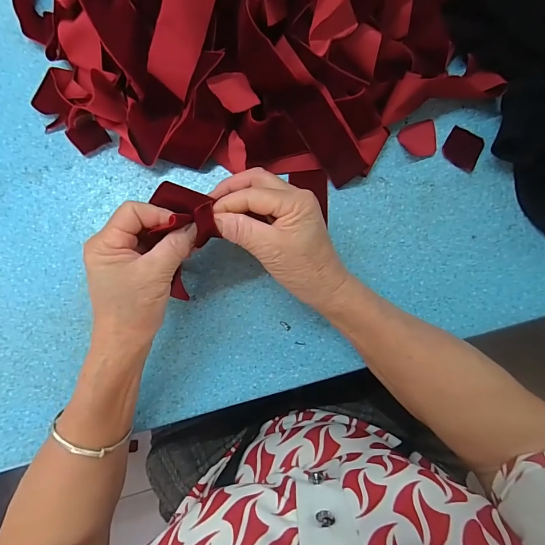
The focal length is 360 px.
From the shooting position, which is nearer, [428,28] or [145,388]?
[428,28]

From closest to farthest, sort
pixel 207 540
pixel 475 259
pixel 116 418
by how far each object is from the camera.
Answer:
pixel 207 540, pixel 116 418, pixel 475 259

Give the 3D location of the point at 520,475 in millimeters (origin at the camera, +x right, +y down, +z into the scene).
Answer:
(171, 140, 250)

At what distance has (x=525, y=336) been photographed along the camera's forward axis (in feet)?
3.642

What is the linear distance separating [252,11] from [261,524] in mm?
360

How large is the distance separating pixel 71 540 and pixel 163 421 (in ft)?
0.337

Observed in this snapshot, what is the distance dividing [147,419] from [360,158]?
0.311m

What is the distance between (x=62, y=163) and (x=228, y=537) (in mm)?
362

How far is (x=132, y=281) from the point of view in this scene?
24.8 centimetres

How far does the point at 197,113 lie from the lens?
322 mm

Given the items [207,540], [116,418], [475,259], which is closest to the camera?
[207,540]

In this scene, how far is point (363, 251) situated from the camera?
33.7cm

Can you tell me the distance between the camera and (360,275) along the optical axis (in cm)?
33.6

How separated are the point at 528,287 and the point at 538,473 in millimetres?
157

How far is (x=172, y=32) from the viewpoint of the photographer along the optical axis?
0.266 m

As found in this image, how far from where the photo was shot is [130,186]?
1.163 ft

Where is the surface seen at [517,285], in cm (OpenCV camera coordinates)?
(22.4, 1.2, 32.8)

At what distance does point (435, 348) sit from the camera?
279 mm

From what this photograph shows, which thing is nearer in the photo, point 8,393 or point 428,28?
point 428,28

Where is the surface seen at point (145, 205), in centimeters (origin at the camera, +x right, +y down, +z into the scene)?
(-9.4, -4.9, 26.3)

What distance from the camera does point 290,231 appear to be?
0.261m

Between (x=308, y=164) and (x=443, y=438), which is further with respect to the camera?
(x=308, y=164)

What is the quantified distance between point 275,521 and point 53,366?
0.833 feet
